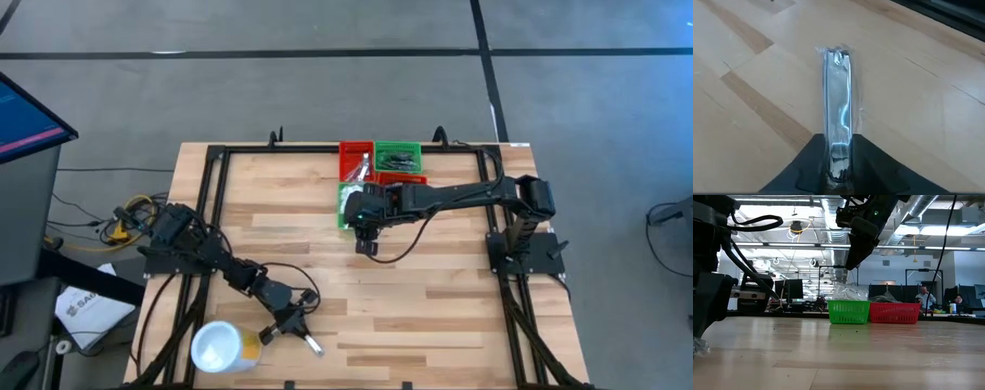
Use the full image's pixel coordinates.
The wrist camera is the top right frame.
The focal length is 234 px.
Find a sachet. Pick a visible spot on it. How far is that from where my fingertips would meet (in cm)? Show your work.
Where the fingertips would meet: at (840, 146), depth ≈ 11.0 cm
Sachet: at (838, 121), depth ≈ 10.1 cm
Ahead = object depth - fingertip depth = 10.1 - 11.0 = -0.9 cm
Right of the fingertips ≈ -0.2 cm
Down from the fingertips ≈ -1.2 cm
Straight-line distance = √(ahead² + right² + down²) = √((-0.9)² + (-0.2)² + (-1.2)²) = 1.5 cm
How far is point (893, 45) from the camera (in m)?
0.134
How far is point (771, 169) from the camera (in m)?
0.095
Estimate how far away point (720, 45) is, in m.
0.135
